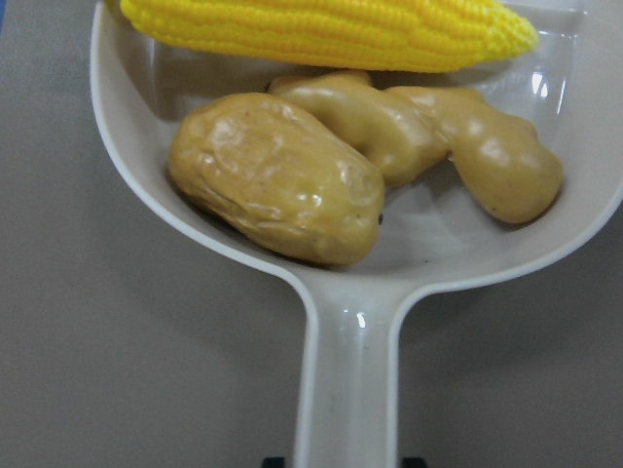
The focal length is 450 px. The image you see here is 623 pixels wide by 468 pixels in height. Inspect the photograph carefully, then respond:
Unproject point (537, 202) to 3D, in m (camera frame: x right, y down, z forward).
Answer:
(0.099, -0.015, 0.198)

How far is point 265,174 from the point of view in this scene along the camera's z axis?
172mm

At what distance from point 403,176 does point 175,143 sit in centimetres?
10.0

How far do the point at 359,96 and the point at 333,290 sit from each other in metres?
0.088

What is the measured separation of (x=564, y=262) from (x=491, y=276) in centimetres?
7.6

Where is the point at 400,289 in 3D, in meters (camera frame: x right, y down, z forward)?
(0.034, 0.020, 0.176)

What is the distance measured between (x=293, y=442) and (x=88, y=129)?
0.180 m

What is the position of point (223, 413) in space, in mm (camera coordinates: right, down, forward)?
(-41, 83, 211)

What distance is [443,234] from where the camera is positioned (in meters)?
0.220

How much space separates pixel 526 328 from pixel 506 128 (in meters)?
0.094

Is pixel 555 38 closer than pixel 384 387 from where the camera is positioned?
No

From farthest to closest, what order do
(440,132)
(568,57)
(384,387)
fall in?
(568,57), (440,132), (384,387)

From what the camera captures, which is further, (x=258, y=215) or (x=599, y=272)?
(x=599, y=272)

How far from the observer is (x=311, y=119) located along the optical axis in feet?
0.597

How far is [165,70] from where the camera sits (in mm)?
222

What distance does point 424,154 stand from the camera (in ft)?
0.664

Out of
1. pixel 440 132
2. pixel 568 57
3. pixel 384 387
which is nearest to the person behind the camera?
pixel 384 387

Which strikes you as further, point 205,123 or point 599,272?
point 599,272

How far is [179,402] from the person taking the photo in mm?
212

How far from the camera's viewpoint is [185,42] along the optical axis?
0.186 metres

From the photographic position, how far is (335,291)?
0.171m

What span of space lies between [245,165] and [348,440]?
0.105 metres

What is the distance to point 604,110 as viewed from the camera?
0.673 feet
